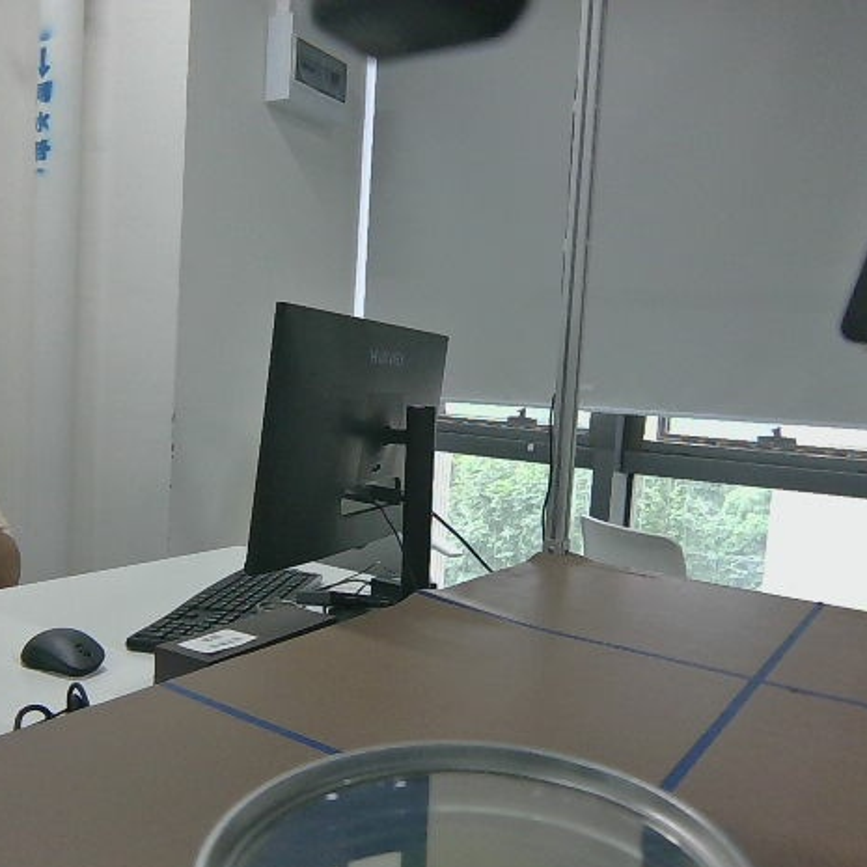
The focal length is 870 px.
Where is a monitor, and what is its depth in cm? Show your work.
Position in the image: (347, 446)
Opposite edges: (340, 551), (367, 320)
Size in pixels = √((367 - 340)² + (551 - 320)²) = 233 px
Real size ≈ 31.2 cm
Depth = focal length × real size / size in pixels = 870 × 31.2 / 233 = 116.5 cm
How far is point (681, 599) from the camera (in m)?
1.12
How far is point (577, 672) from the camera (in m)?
0.82
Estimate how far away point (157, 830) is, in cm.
50.6
